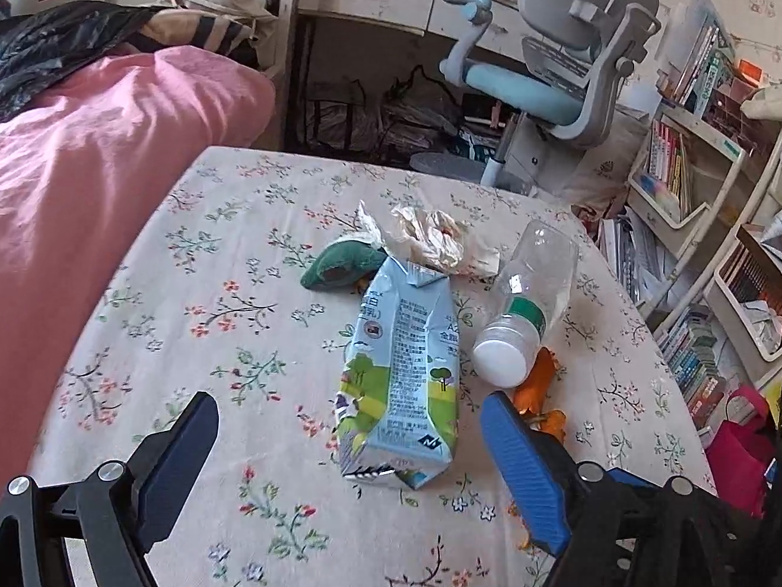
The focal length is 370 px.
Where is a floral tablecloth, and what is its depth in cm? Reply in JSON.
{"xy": [261, 535], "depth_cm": 14.0}
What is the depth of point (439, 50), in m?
1.342
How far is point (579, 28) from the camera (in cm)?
49.5
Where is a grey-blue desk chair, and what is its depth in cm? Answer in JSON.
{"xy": [558, 72], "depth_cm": 60.6}
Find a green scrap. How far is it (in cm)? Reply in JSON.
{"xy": [339, 268], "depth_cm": 23.4}
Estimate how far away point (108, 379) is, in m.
0.175
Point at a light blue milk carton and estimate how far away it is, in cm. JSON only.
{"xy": [401, 369], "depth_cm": 18.4}
